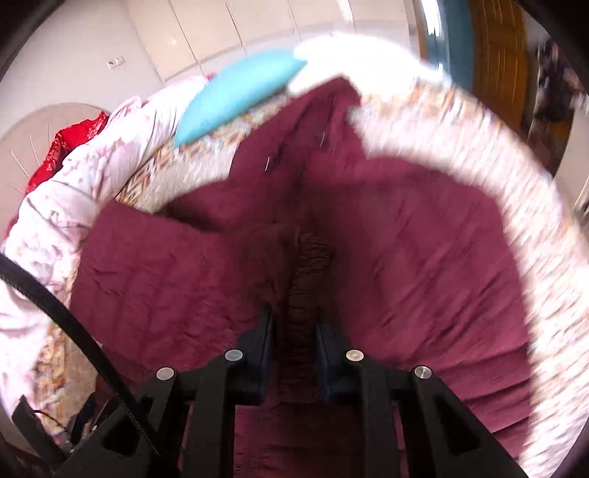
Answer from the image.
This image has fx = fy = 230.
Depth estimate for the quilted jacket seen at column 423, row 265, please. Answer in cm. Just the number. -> 15.7
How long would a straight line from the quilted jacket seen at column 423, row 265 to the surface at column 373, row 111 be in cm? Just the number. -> 42.4
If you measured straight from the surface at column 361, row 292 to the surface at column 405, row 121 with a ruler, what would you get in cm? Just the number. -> 40.4
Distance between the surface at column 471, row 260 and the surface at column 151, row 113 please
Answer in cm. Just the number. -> 93.9
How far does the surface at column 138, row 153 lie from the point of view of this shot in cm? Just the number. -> 57.1
